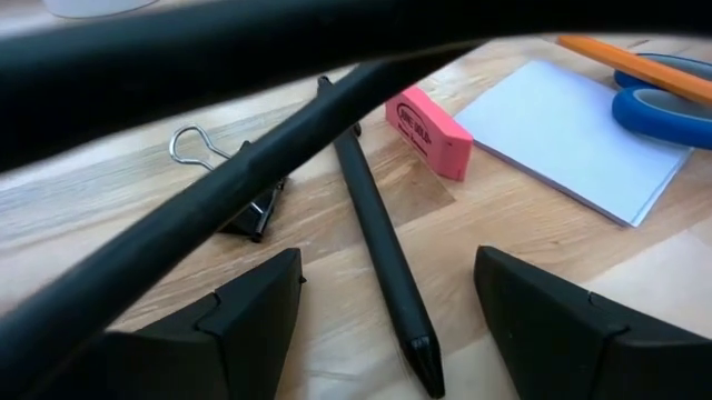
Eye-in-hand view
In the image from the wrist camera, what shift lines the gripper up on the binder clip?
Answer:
Adjust 0.046m left and 0.009m up.
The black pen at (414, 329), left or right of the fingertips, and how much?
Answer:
It comes to 0.004m right.
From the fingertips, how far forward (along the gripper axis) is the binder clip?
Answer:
The binder clip is 0.010m ahead.
